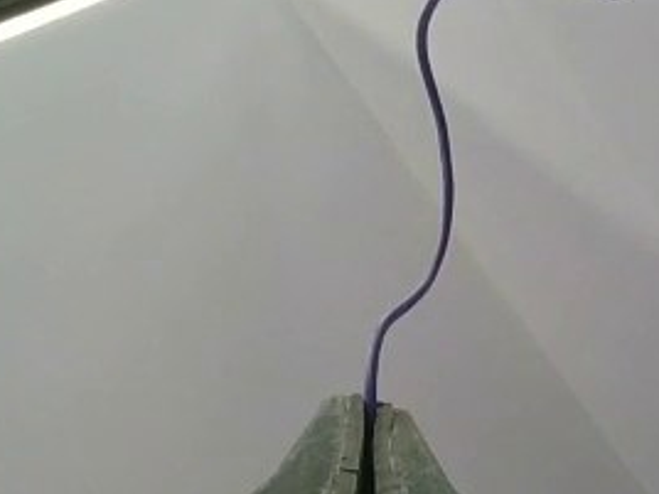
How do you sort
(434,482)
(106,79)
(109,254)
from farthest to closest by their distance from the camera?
(106,79) → (109,254) → (434,482)

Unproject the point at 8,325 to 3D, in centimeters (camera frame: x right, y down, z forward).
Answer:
(-24.0, 6.0, 73.3)

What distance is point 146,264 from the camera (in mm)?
807

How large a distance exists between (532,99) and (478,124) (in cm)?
7.3

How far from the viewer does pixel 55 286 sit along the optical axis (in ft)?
2.50

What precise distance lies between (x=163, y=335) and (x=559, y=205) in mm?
363

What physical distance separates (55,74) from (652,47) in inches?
19.01

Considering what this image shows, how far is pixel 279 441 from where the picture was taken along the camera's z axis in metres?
0.80

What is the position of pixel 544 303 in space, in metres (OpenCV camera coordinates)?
(0.214, 0.056, 0.946)

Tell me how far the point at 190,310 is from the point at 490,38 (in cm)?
33.6

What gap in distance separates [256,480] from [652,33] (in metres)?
0.46

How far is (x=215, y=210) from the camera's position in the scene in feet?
2.81

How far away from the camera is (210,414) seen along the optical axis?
2.566ft

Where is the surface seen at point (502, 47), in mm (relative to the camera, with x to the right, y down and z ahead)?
(144, -164, 801)

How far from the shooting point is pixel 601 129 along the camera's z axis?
2.536 feet

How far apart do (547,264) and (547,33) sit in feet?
0.79

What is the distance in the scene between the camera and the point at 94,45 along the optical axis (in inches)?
33.85

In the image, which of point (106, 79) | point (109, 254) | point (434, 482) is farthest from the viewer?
point (106, 79)

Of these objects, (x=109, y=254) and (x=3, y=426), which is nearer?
(x=3, y=426)

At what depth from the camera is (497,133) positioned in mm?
863

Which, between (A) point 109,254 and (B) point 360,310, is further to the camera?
(B) point 360,310

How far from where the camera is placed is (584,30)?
0.73 m
